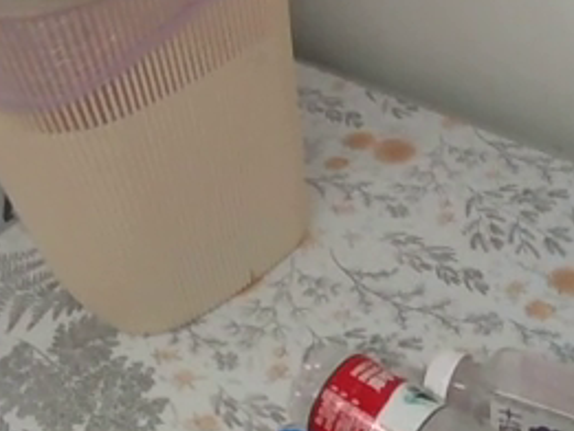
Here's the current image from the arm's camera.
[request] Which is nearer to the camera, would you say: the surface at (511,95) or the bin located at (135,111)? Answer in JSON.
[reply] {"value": "bin located at (135,111)"}
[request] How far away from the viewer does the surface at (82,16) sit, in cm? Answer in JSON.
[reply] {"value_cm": 47.9}
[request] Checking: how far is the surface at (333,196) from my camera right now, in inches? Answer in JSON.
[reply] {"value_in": 30.2}
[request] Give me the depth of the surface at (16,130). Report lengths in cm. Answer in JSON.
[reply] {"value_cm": 55.0}
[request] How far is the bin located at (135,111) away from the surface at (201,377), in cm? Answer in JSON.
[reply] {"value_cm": 20.8}
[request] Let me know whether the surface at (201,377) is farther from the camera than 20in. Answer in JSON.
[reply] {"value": true}
